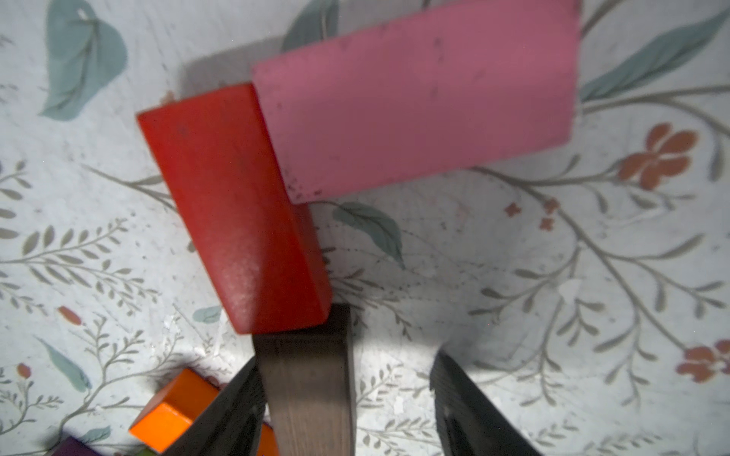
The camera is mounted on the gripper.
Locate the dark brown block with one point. (312, 390)
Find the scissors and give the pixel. not in view
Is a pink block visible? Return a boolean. true
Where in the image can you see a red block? (237, 209)
